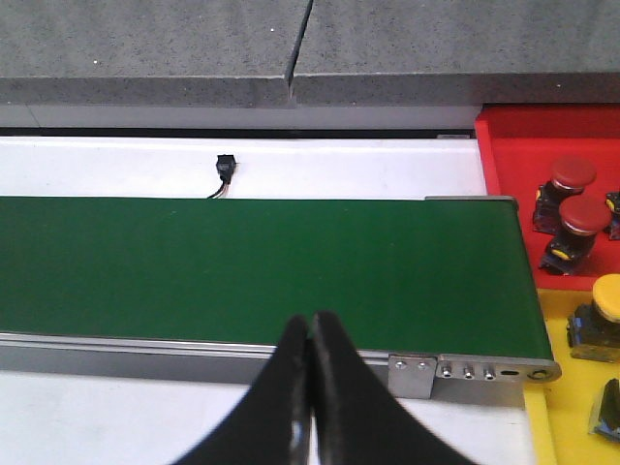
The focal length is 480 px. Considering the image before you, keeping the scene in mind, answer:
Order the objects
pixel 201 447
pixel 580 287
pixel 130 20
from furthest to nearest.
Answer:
pixel 130 20
pixel 580 287
pixel 201 447

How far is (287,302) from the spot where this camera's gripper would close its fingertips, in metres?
0.257

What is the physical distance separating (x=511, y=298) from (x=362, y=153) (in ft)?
0.922

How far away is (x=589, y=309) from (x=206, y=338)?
292mm

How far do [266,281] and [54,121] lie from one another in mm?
452

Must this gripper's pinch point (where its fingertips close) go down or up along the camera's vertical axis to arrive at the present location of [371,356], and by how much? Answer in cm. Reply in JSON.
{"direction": "down", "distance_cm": 6.4}

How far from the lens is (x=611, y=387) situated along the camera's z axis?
0.340m

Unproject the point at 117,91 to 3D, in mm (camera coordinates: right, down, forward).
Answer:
(-231, -158, 585)

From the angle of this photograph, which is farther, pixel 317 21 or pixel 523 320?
pixel 317 21

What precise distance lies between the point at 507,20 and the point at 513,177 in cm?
19.8

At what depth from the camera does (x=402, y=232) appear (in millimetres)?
405

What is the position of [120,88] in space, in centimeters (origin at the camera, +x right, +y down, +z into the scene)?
(-22.6, -16.0, 58.2)

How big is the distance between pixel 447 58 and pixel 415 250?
0.256 meters

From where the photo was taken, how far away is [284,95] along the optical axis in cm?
55.6

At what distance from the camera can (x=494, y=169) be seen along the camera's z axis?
49.9cm

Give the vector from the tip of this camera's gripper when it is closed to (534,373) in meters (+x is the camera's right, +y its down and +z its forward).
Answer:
(0.151, 0.071, 0.209)

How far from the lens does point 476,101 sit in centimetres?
53.4

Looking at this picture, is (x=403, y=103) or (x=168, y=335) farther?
(x=403, y=103)

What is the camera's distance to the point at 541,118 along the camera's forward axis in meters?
0.546

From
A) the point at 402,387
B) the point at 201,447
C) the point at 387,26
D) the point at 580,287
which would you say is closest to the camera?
the point at 201,447

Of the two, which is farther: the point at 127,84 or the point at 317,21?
the point at 317,21

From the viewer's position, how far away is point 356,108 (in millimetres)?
569

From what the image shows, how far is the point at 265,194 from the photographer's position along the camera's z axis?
1.816ft

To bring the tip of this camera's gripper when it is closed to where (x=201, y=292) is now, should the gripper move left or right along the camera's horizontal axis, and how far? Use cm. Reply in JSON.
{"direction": "left", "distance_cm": 8.8}

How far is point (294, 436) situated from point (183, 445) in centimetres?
35.6

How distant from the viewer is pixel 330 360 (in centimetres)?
8.9

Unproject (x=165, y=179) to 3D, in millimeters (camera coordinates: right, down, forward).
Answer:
(-174, -51, 586)
